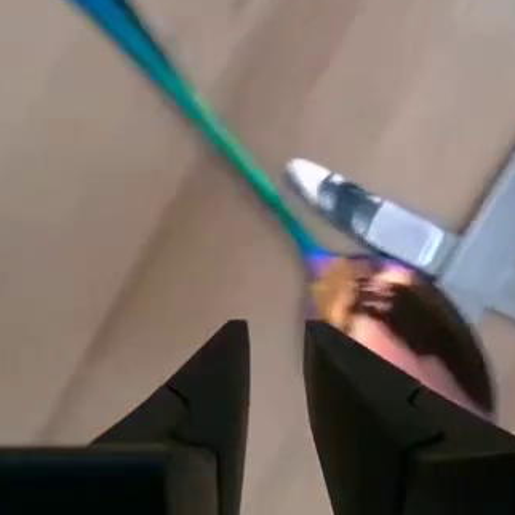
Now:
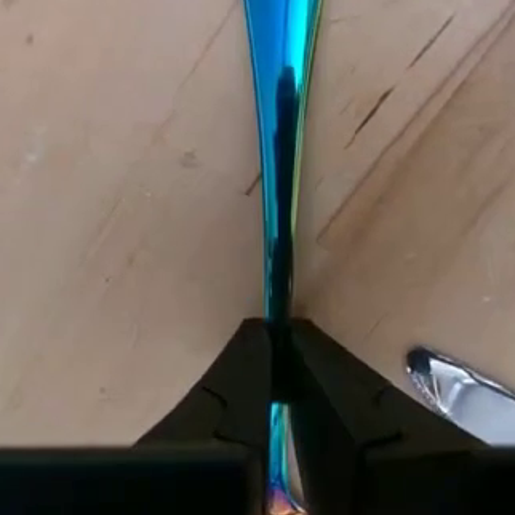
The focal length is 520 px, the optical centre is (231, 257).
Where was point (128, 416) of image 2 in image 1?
[99, 266]
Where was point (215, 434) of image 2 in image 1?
on the gripper
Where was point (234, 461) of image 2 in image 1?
on the gripper
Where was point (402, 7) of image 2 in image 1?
out of view
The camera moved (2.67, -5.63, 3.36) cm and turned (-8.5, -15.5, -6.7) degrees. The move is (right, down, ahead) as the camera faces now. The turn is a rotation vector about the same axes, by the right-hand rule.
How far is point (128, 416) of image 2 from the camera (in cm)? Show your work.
Same point in image 1: (99, 266)
Lens distortion: small
Without the rotation = (99, 266) rotated by (8.5, 15.5, 6.7) degrees = (246, 182)
Disparity in y = 182 - 416 = -234 px
Pixels from centre = 182 - 257 = -75 px
Depth = (focal length * move down - pixels from centre * move ahead) / disparity = (520 * (-5.63) - (-75) * 3.36) / (-234) = (-2927.6 - (-252)) / (-234) = -2675.6 / (-234) = 11.4 cm
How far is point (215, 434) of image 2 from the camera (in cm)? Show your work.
Same point in image 1: it moves with the camera, so can't triangulate
Depth ≈ 6.1 cm
